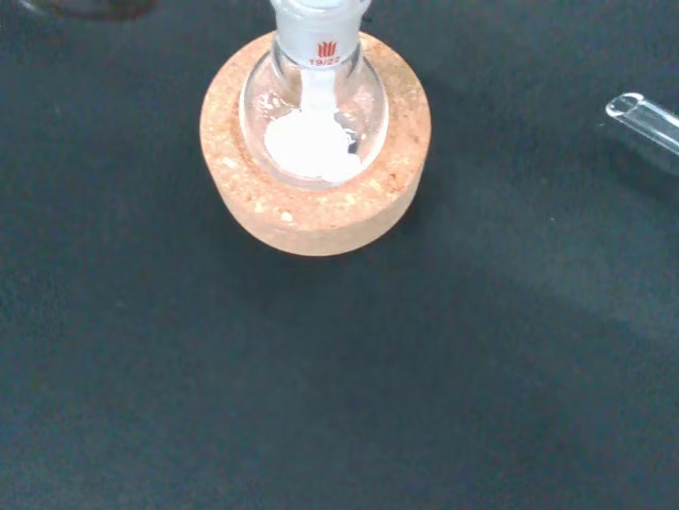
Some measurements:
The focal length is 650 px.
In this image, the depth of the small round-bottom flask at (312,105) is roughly 0.193 m.
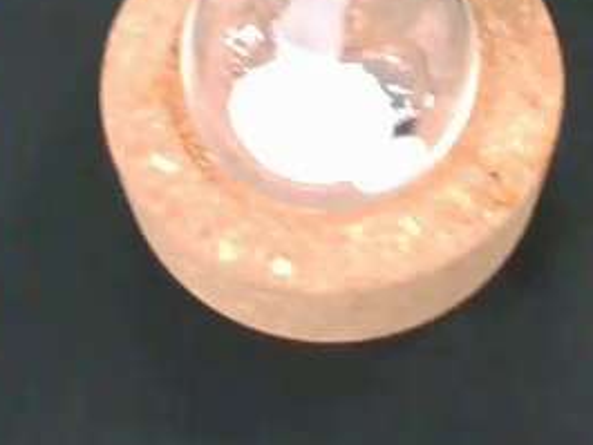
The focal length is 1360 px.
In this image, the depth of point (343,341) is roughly 0.241 m.
